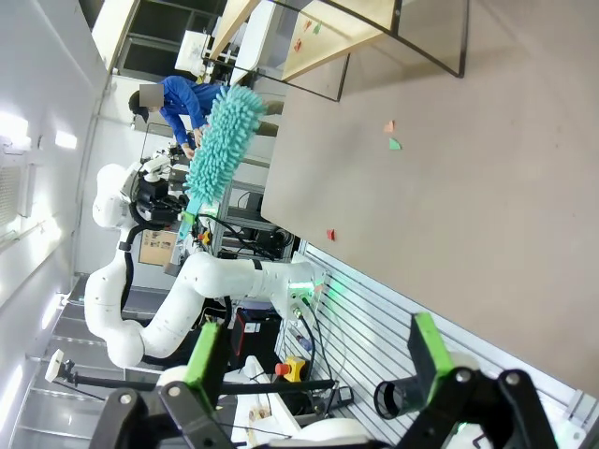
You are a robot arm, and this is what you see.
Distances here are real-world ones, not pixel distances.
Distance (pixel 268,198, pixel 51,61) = 3.17 m.
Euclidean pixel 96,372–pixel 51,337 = 0.95 m.
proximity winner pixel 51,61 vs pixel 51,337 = Pixel 51,61.
